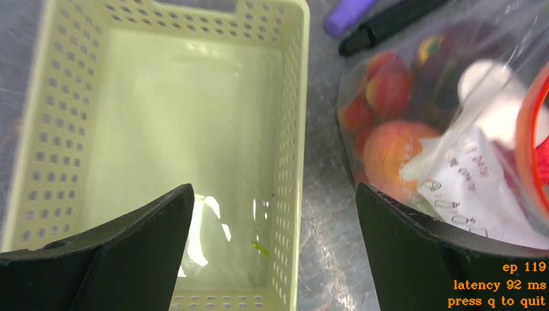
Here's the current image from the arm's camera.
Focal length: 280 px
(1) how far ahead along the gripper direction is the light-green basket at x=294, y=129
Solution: Approx. 93mm.
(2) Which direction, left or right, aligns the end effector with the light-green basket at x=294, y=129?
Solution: Right.
